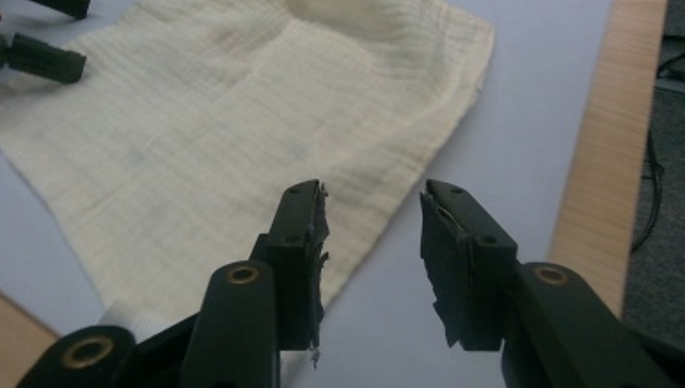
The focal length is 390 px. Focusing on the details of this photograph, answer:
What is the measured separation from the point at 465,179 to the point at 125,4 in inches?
12.76

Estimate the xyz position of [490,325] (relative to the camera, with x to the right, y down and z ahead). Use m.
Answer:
(0.029, 0.025, 0.075)

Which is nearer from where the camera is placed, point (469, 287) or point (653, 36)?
point (469, 287)

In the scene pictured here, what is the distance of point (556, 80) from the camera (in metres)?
0.24

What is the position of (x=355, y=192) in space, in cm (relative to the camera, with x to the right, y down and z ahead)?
(0.7, -0.1, 20.9)

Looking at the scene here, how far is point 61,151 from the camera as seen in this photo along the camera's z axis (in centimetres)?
24.3

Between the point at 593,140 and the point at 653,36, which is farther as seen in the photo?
the point at 653,36

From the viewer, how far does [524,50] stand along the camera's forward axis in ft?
0.84

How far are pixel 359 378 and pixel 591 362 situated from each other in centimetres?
12.9

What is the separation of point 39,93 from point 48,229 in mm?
123

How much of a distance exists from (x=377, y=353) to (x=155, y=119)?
19.9 centimetres

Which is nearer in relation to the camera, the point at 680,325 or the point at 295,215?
the point at 295,215

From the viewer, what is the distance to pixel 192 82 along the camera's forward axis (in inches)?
10.49

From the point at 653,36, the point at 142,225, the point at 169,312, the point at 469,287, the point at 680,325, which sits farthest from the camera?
the point at 680,325

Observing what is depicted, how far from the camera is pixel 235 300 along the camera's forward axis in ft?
0.21

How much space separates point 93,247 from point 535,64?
0.938 feet

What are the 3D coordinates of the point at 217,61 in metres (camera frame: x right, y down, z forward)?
(-0.091, -0.096, 0.277)

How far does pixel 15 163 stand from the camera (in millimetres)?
241

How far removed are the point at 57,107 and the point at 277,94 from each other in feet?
0.51

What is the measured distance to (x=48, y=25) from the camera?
0.32 metres

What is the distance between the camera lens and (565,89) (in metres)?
0.24

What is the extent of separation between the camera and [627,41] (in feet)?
0.91

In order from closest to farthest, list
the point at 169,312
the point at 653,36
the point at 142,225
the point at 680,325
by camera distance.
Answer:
the point at 169,312 → the point at 142,225 → the point at 653,36 → the point at 680,325
